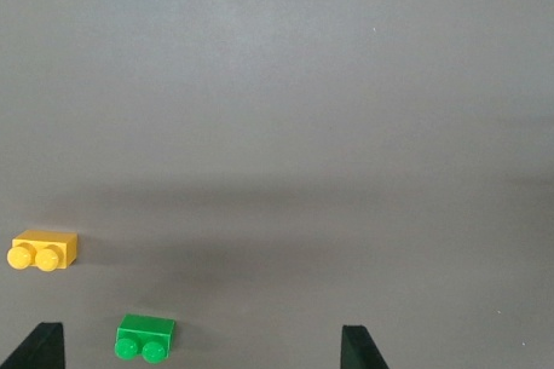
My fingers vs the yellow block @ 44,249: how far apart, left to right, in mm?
Left by 205 mm.
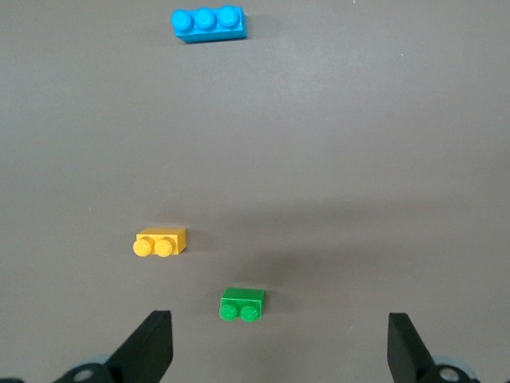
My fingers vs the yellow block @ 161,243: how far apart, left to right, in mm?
Left by 202 mm.
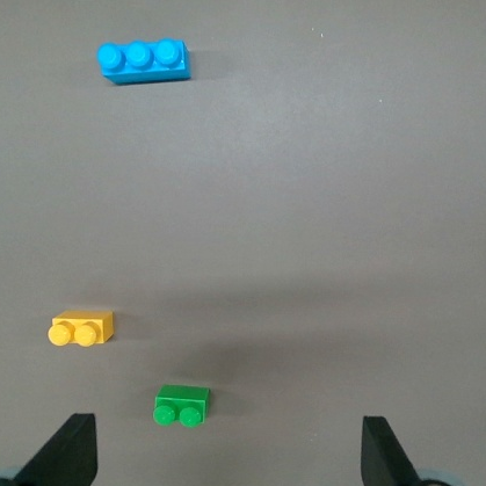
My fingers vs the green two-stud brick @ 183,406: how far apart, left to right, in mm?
Left by 84 mm.
